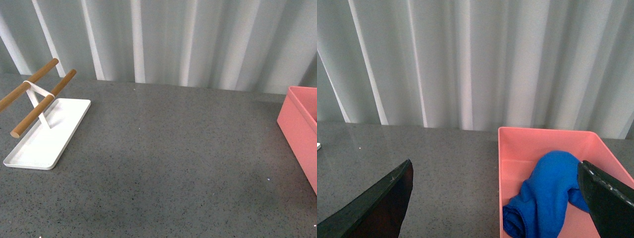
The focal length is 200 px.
### What lateral offset separates the towel at (542, 195) from the gripper's fingertips?
Options: right 4.7 inches | left 4.7 inches
right 4.7 inches

### How much approach distance remains between the fingertips and the towel at (542, 195)?
Options: 4.4 inches | 11.1 inches | 2.8 inches | 7.0 inches
7.0 inches

### In the wrist image, what vertical offset does the towel at (542, 195) have from the end effector's pointing axis?
Options: down 9.5 inches | up 9.5 inches
down 9.5 inches

